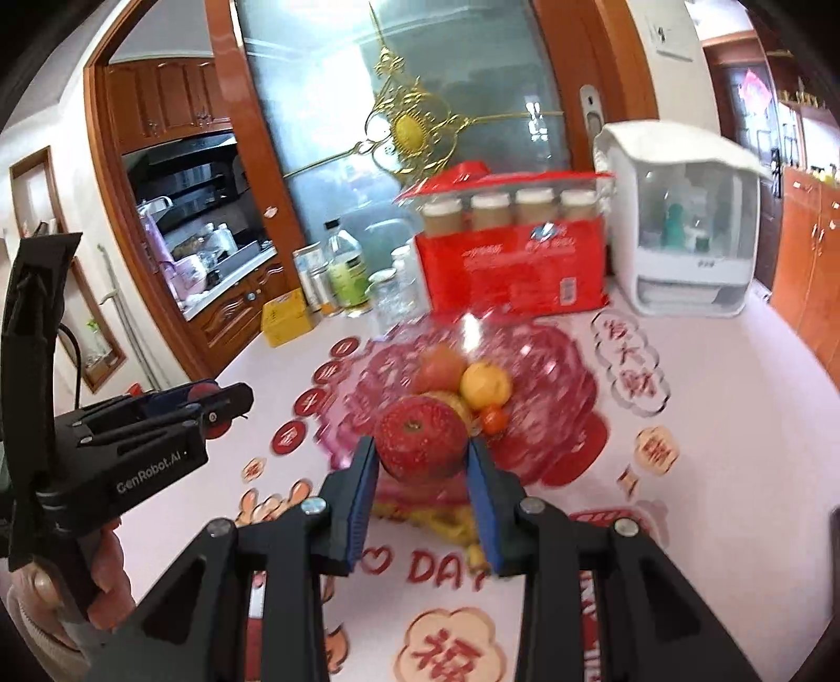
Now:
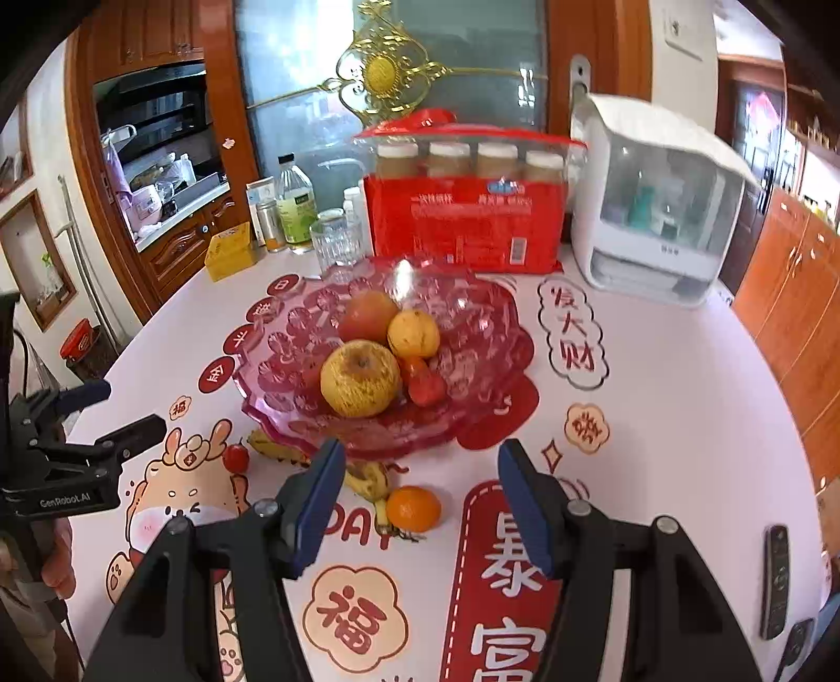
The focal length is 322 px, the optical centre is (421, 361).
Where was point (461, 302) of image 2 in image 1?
[525, 348]
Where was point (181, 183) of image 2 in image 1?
[223, 253]
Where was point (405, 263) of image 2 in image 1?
[469, 317]
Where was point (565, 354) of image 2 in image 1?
[627, 384]
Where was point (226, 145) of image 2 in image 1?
[268, 213]
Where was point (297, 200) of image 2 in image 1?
[349, 264]
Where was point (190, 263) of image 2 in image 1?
[240, 330]
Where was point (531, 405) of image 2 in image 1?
[603, 437]
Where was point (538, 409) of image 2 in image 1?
[610, 440]
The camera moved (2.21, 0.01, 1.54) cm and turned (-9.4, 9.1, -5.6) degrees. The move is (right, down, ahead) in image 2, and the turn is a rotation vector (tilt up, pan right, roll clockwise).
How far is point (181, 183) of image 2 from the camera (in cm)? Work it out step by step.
Same point in image 1: (223, 253)
Lens distortion: too large to triangulate
Estimated depth: about 110.7 cm
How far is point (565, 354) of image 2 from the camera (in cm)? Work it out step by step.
Same point in image 1: (627, 384)
Lens distortion: too large to triangulate
Estimated depth: about 34.9 cm
